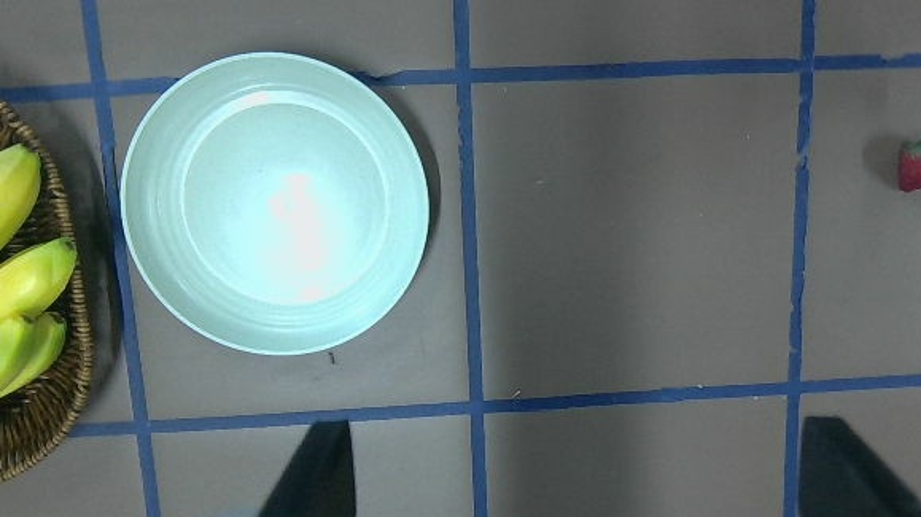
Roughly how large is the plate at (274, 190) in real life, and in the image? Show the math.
True size ≈ 19.4 cm
Edge pixels: (121, 203), (427, 203)
Size in pixels = 427 - 121 = 306 px
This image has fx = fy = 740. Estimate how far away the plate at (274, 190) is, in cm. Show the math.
Depth = focal length · true size / size in pixels = 740 · 19.4 / 306 = 46.9 cm
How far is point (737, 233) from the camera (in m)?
0.53
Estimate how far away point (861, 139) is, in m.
0.53
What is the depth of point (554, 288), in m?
0.53
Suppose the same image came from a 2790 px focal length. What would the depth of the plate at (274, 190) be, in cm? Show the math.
Depth = focal length · true size / size in pixels = 2790 · 19.4 / 306 = 176.9 cm
